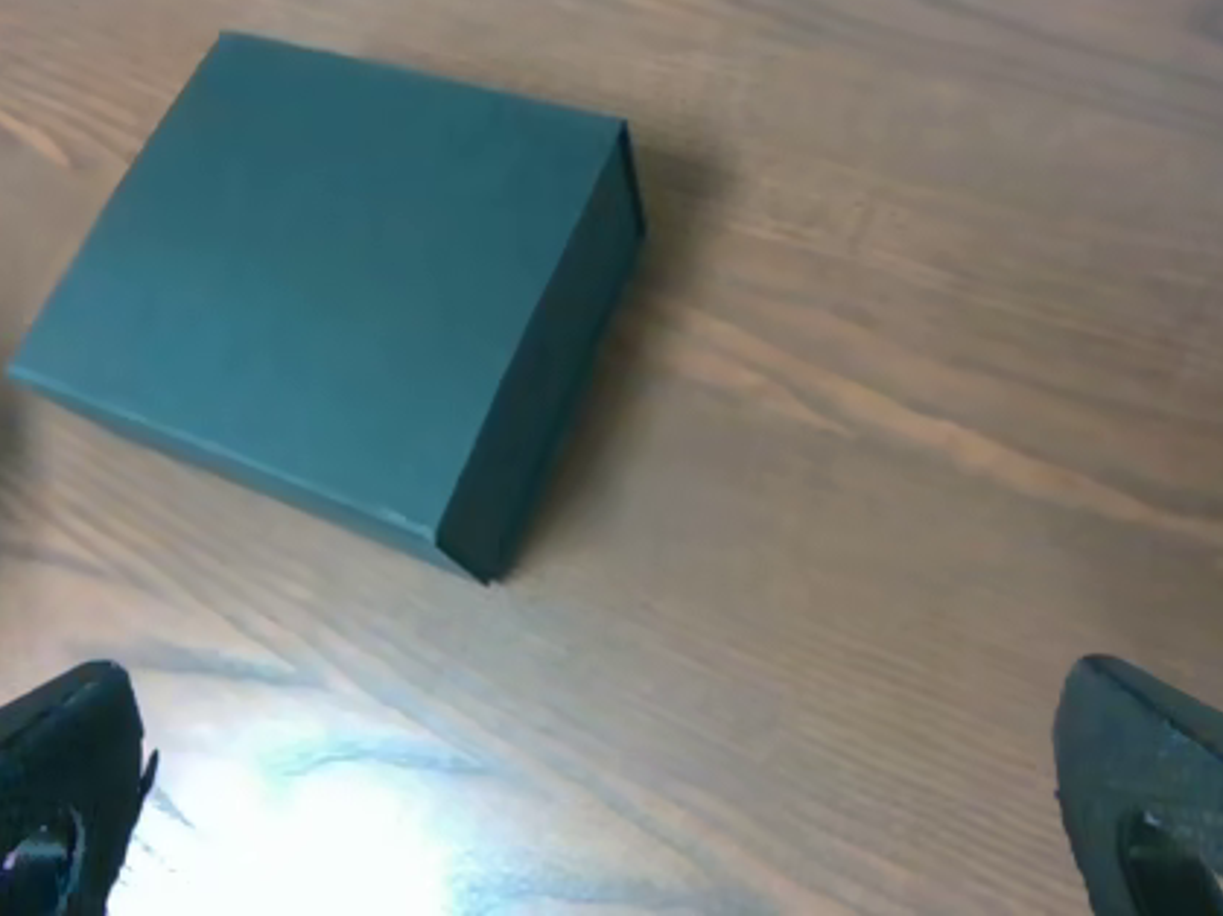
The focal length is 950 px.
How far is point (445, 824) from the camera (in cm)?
36.7
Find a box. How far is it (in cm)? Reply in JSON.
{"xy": [322, 316], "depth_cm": 36.0}
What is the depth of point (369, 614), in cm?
40.4
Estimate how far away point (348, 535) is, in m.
0.420
